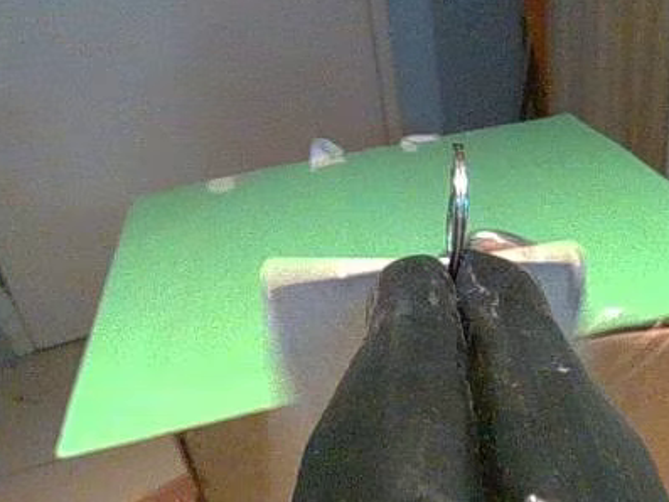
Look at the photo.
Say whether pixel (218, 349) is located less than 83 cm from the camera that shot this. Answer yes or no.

yes

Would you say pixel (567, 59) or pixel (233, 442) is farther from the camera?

pixel (567, 59)

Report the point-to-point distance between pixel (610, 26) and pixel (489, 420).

about 111.6 cm

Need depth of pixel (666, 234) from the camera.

about 62.1 cm

